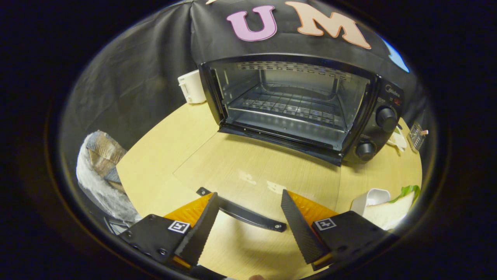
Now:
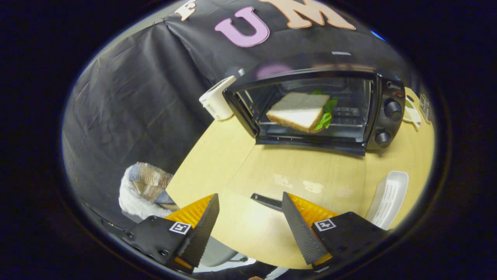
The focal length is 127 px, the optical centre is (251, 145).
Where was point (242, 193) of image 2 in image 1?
[188, 185]
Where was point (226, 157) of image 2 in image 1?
[183, 142]
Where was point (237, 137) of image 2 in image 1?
[201, 122]
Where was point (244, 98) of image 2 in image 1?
[220, 77]
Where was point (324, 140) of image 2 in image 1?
[296, 141]
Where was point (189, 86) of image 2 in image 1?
[175, 65]
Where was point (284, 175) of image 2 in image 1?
[240, 172]
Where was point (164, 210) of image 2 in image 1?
[112, 190]
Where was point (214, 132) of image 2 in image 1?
[181, 115]
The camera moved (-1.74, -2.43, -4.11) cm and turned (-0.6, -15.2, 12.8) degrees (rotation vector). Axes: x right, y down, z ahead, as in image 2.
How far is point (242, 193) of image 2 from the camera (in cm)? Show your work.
Match in image 1: (188, 185)
Lens distortion: too large to triangulate
Depth ≈ 27.8 cm
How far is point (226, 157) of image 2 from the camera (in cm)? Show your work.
Match in image 1: (183, 142)
Lens distortion: too large to triangulate
Depth ≈ 37.6 cm
